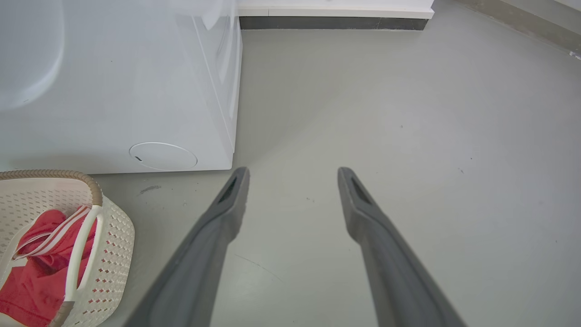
Input: Is the distance from the camera to the dark grey skirting strip at (332,23) smaller than the distance from the camera to pixel (476,300)? Reply YES or NO.
Output: NO
Input: From where this photo was taken, how far away is pixel (266,200)? Round it.
Output: I'd estimate 48cm.
Input: Which one is more distant from the lens: pixel (132,33) or pixel (373,157)?
Output: Pixel (373,157) is the more distant one.
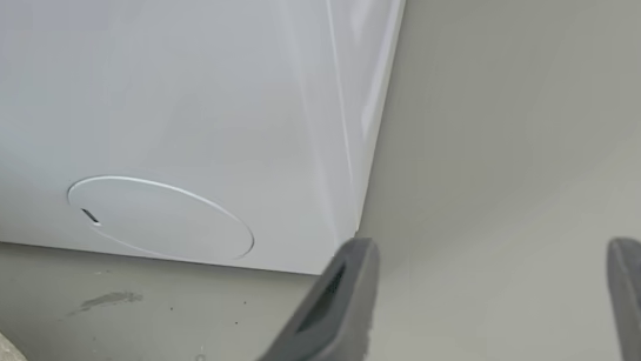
Input: Is the distance from the camera to the round cover at (161,219) smaller than the distance from the camera to pixel (459,108)? Reply YES or NO.
Output: YES
Input: From where this photo was taken, how far away is pixel (316,107)? Round it.
Output: I'd estimate 31cm.
Input: Which one is more distant from the lens: pixel (352,22) or pixel (633,79)?
Output: Pixel (633,79) is the more distant one.
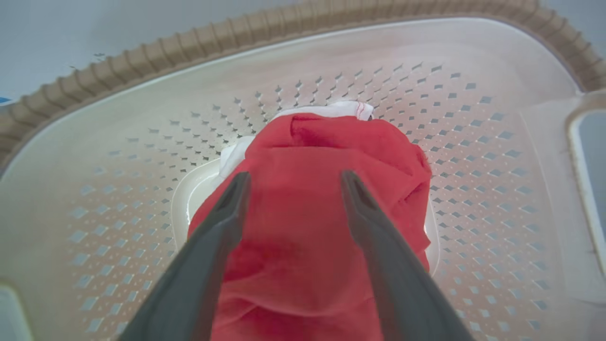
Input: Is the distance from the camera to pixel (292,43) smaller than the distance from the camera to the white hem at (341,108)? Reply YES or NO.
Output: YES
Input: From where this photo was taken, how far away is pixel (68,112)? Round it.
Output: I'd estimate 10cm.
Input: Which one is more distant from the lens: pixel (141,91) or pixel (376,141)?
Output: Pixel (376,141) is the more distant one.
